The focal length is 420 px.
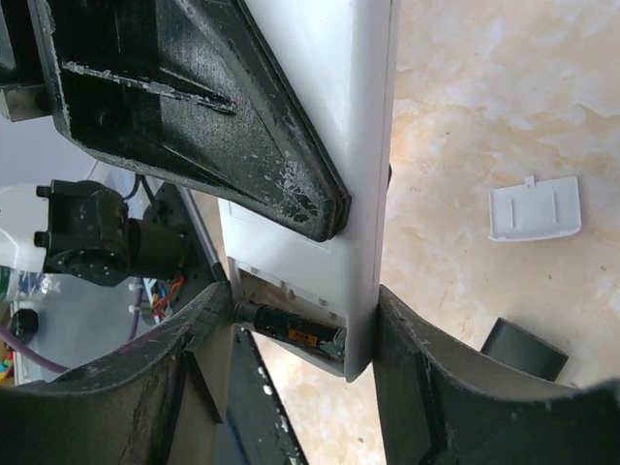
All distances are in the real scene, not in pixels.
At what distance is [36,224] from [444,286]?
32.8cm

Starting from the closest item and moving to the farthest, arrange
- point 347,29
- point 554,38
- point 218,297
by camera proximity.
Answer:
point 347,29 < point 218,297 < point 554,38

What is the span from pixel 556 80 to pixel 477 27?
0.073 m

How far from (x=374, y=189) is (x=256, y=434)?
1.075 feet

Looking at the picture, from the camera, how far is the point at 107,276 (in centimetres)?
39.9

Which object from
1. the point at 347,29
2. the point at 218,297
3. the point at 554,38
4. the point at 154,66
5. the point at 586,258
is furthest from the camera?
the point at 554,38

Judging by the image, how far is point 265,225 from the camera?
121mm

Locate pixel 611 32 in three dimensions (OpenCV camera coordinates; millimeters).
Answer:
(172, -114, 236)

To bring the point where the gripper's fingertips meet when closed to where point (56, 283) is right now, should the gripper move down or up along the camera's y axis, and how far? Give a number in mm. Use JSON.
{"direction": "down", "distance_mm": 67}

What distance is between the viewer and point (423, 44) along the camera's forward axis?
31.8cm

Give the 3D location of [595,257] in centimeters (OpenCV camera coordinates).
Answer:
(15.4, 1.3, 22.4)

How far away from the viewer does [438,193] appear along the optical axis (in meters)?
0.290

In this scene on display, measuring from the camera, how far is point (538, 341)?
0.222 metres

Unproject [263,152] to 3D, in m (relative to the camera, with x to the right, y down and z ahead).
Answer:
(-0.011, -0.018, 0.096)

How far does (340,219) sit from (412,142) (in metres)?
0.233

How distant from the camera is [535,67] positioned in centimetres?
26.1

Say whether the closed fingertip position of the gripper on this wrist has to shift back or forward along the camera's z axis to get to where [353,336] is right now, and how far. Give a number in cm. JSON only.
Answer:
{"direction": "back", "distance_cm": 3.1}

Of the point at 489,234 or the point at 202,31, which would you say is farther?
the point at 489,234

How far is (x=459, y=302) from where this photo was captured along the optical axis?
26.8 centimetres

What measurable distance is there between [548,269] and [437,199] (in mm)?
84

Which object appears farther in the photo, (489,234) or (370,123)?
(489,234)

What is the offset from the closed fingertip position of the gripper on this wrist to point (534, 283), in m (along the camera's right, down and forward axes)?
(0.134, 0.008, 0.092)

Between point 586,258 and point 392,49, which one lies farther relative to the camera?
point 586,258

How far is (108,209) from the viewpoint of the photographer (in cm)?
38.6

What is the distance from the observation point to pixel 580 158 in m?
0.236

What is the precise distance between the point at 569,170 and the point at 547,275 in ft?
0.202

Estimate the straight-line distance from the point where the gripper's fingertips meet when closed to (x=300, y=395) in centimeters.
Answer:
22.2
